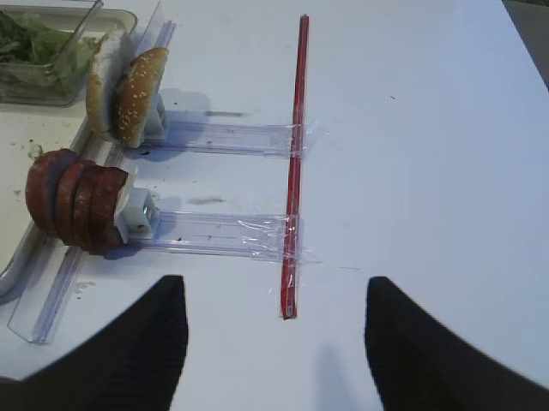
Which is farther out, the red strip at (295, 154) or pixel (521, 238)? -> red strip at (295, 154)
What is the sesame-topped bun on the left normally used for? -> It is normally used to hold the filling of a burger or sandwich.
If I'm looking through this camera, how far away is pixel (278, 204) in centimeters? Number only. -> 36.1
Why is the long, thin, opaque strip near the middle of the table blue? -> The strip is red, not blue.
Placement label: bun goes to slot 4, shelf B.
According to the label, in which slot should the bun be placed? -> Slot 4
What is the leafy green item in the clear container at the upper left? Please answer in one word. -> Lettuce
